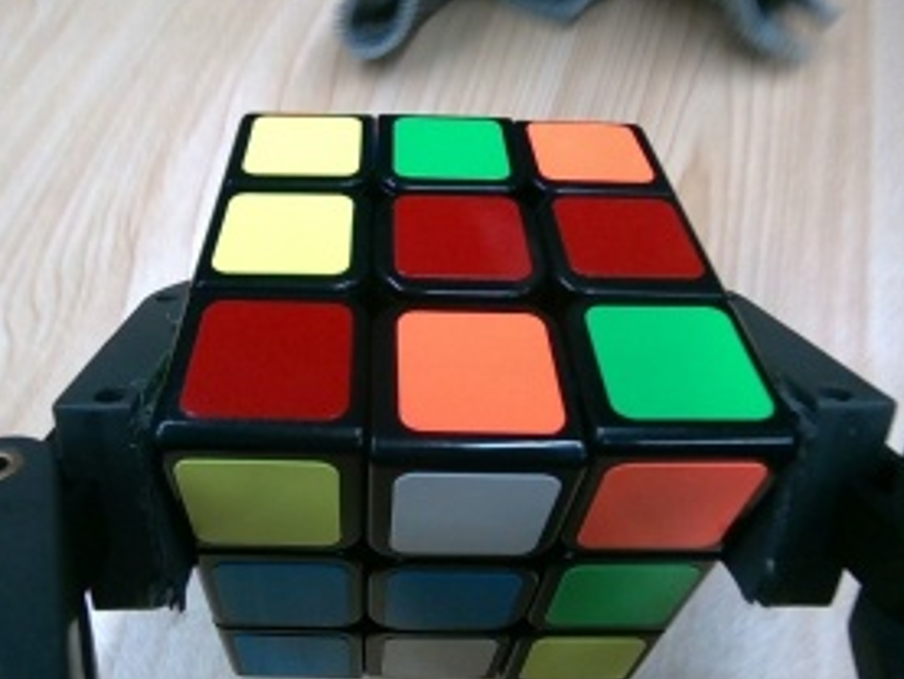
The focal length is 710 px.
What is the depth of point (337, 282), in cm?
8.1
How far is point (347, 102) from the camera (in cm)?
20.6
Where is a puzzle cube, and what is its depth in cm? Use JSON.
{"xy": [465, 360], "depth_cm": 7.5}
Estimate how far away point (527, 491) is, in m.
0.071
